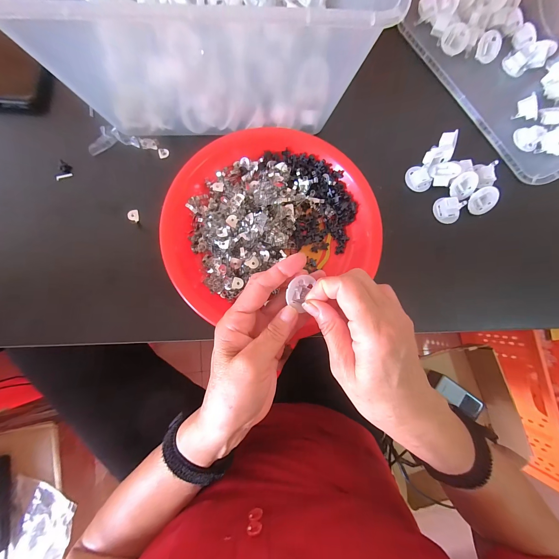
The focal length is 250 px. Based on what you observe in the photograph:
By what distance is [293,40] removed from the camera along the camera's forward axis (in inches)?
10.54

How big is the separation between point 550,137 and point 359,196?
0.261 m

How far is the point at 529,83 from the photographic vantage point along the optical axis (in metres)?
0.352

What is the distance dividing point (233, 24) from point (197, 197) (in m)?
0.179

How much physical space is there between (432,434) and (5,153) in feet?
1.727

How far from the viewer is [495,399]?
0.638 metres

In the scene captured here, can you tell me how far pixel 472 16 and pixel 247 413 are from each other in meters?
0.542

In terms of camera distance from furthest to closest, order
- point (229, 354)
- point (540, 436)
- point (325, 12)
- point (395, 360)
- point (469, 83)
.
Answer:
point (540, 436), point (469, 83), point (325, 12), point (229, 354), point (395, 360)

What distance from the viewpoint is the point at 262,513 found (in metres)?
0.220

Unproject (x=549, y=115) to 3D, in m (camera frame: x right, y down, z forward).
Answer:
(0.346, -0.210, 0.321)

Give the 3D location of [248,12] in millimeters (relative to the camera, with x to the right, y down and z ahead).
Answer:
(-32, -271, 253)

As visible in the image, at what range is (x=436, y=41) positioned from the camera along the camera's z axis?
334mm

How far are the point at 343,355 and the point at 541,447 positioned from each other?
1.089m

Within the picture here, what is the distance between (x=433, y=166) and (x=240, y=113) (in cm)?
24.1

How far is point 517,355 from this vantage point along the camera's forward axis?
32.60 inches

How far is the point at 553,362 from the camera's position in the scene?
3.424 ft

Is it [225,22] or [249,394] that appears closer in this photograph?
[249,394]

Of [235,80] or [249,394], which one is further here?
[235,80]

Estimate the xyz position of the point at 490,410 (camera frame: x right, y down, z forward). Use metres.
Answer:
(0.550, 0.341, 0.652)

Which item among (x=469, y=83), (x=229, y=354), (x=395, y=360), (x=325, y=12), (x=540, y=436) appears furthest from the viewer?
(x=540, y=436)

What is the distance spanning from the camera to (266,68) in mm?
276

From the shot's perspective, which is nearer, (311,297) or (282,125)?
(311,297)

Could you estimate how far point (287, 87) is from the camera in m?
0.286
